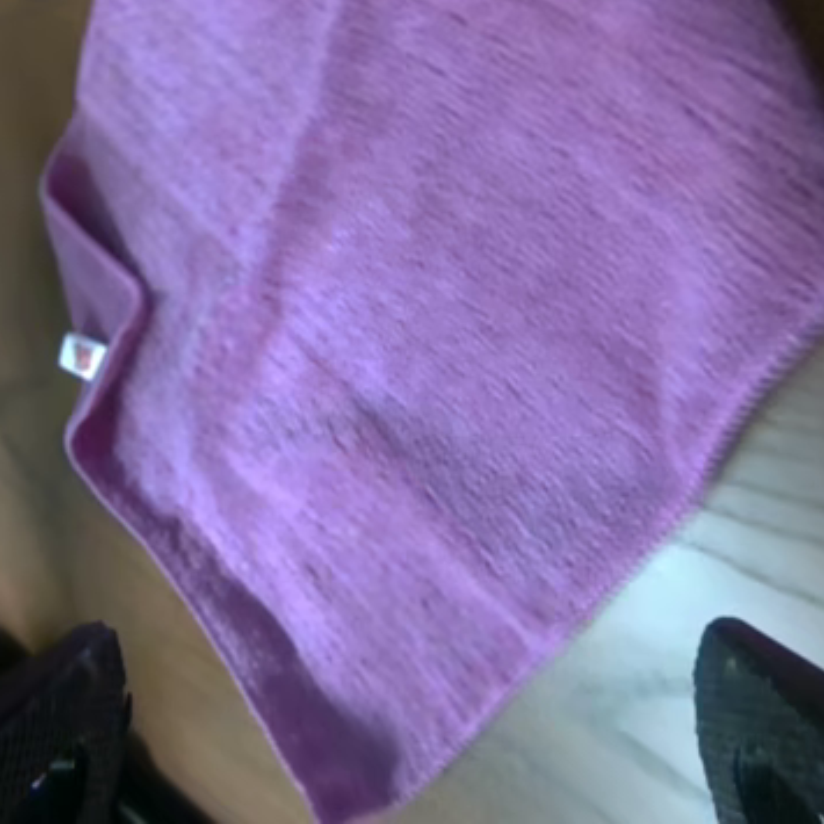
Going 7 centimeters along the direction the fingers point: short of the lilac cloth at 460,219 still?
yes

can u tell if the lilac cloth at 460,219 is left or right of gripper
right

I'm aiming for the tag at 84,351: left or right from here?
left

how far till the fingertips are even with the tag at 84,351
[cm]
around 24.3 centimeters

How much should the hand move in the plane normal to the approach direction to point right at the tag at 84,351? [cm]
14.2 centimeters left, 4.8 centimeters down

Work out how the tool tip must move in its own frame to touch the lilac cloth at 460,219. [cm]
1.6 centimeters right, 3.1 centimeters up, 14.0 centimeters forward

